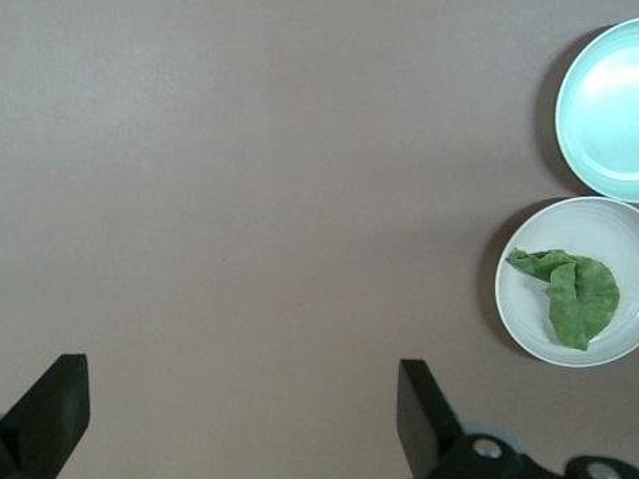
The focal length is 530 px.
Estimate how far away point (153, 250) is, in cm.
61.2
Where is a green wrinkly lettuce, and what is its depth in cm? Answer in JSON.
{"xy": [581, 289], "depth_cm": 57.6}
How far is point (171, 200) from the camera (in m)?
0.60
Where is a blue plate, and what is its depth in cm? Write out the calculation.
Position in the image: (632, 92)
Edges: (631, 21), (631, 201)
Size in pixels = 201 - 21 = 180 px
True size ≈ 19.3 cm
Depth = focal length * true size / size in pixels = 530 * 19.3 / 180 = 56.8 cm
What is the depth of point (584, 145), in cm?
57.7
